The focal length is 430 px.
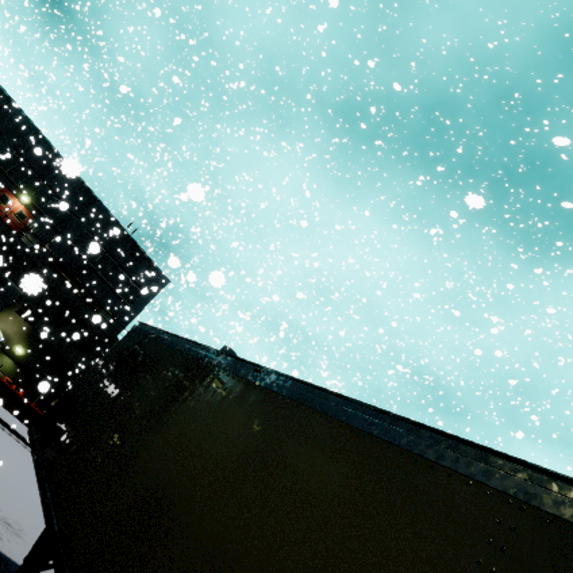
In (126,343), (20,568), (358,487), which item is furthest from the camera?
(126,343)

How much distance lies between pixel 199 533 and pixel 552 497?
8.30 ft

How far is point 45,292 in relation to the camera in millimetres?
30719

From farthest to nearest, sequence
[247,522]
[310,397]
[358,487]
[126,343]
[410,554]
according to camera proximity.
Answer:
[126,343] > [310,397] > [247,522] > [358,487] > [410,554]

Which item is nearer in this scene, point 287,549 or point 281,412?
point 287,549

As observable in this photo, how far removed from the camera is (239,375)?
5.03m

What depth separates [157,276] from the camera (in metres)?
36.6

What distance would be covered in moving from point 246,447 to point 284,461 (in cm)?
51

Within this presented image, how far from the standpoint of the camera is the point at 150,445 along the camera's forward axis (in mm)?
4965

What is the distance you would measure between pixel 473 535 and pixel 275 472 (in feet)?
5.13

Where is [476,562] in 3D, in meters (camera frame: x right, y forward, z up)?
(0.95, 2.45, -1.42)

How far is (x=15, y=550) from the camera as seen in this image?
26.5 feet

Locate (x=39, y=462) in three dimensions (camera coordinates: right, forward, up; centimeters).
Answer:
(-375, 621, -267)

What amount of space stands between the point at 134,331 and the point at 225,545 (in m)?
5.83

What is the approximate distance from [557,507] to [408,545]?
0.80 metres

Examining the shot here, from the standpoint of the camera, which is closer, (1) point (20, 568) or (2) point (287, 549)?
(2) point (287, 549)

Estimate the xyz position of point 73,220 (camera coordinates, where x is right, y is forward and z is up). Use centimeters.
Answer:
(-1702, 3226, 518)

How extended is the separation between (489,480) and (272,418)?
1.96 meters

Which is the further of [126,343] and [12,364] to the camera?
[12,364]

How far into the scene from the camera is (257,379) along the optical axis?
4.77 metres

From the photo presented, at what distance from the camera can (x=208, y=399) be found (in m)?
5.03

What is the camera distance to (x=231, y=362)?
17.6 feet

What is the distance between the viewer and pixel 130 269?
35028mm
